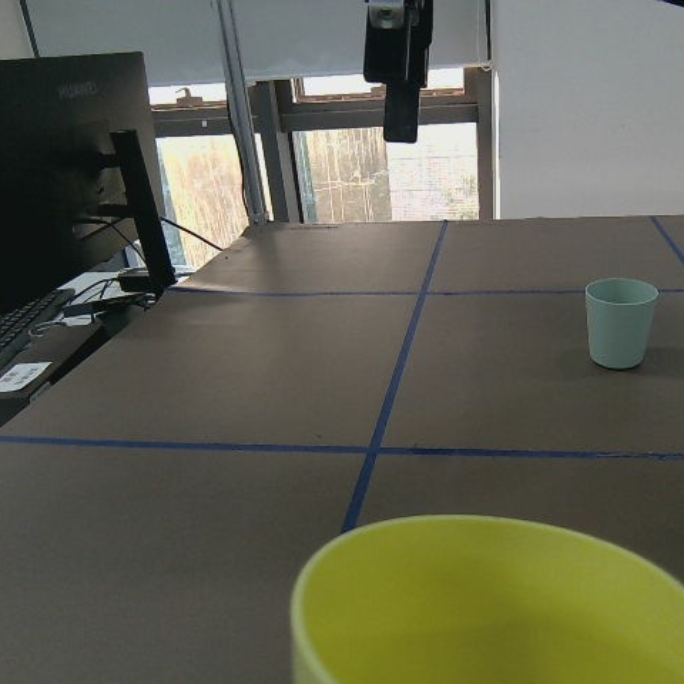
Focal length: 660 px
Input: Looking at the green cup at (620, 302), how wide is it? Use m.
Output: That'd be about 0.066 metres.
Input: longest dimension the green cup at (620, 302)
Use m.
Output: 0.105 metres, roughly.
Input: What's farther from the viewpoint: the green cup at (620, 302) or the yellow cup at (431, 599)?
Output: The green cup is more distant.
